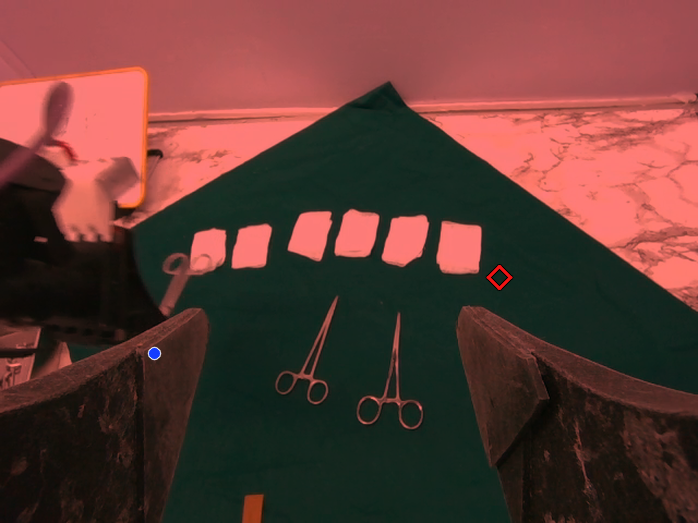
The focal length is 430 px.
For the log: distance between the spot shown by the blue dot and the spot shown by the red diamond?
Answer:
17.3 in
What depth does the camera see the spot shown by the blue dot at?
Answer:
4.2 in
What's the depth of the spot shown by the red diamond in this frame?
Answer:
19.2 in
